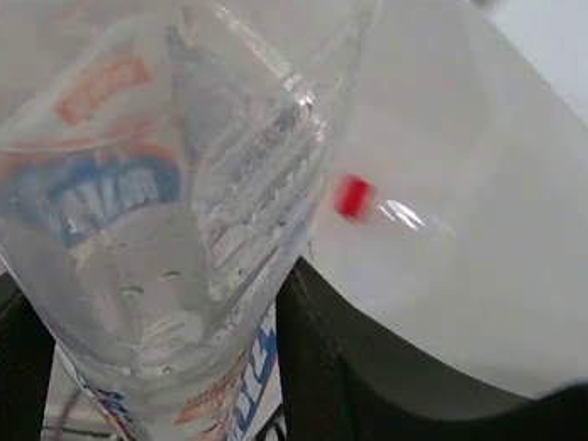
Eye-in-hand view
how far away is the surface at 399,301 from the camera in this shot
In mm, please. It's about 333 millimetres away.
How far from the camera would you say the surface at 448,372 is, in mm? 86 millimetres from the camera.
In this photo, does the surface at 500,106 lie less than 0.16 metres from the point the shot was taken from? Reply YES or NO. NO
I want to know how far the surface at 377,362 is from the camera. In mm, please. Close to 87 millimetres.
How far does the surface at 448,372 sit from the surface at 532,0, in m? roughly 0.684 metres
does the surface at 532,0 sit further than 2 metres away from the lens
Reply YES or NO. NO
